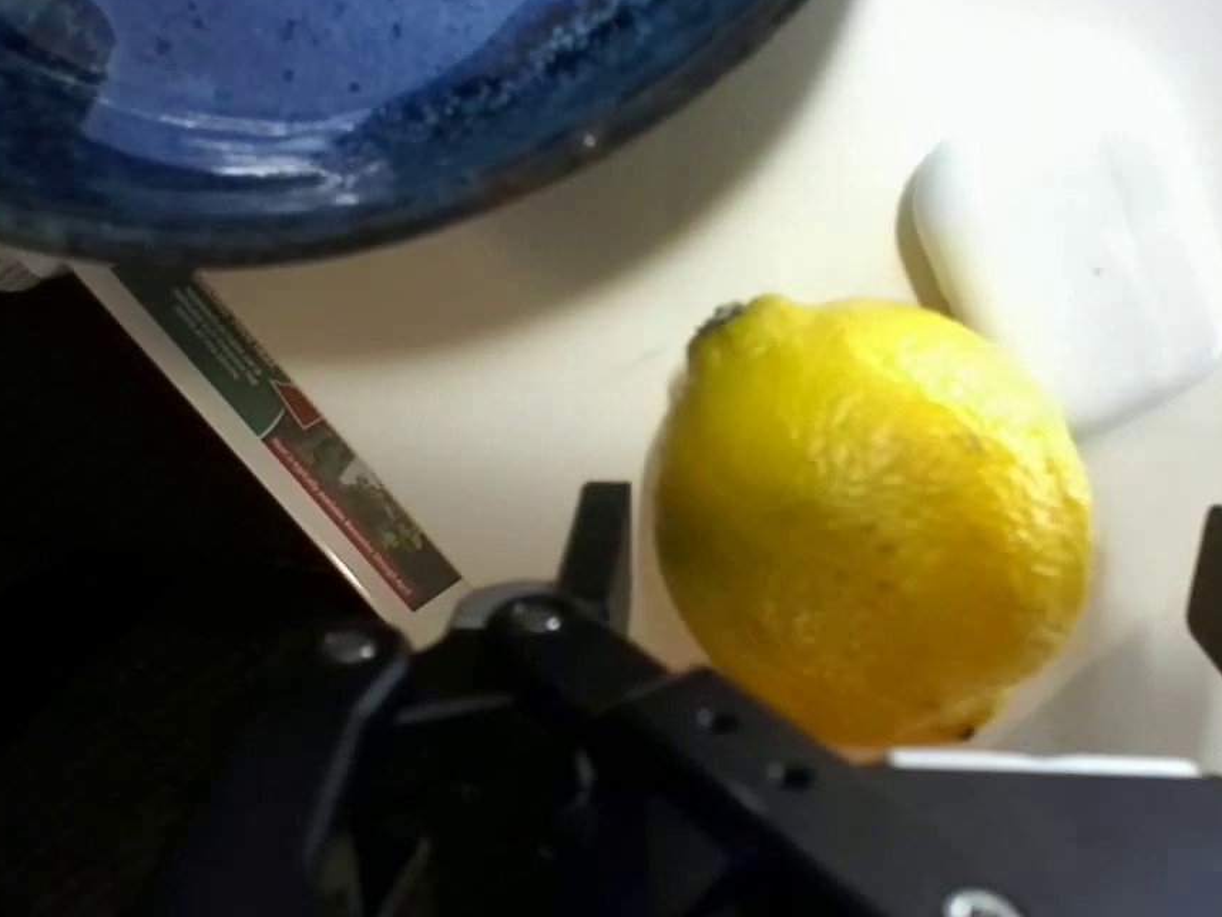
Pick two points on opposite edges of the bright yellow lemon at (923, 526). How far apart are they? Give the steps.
Physical span ≈ 6.4 cm
Edge pixels: (653, 517), (1092, 532)
Span in pixels = sqrt((1092 - 653)^2 + (532 - 517)^2) = 439 px
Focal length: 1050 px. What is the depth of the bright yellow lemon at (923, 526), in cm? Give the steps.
Distance from the camera = focal length * physical span / span in pixels = 1050 * 6.4 / 439 = 15.3 cm
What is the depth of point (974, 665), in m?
0.15
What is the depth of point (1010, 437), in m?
0.15
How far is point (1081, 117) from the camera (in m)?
0.17
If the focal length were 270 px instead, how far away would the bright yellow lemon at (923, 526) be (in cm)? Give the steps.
Distance from the camera = focal length * physical span / span in pixels = 270 * 6.4 / 439 = 3.9 cm
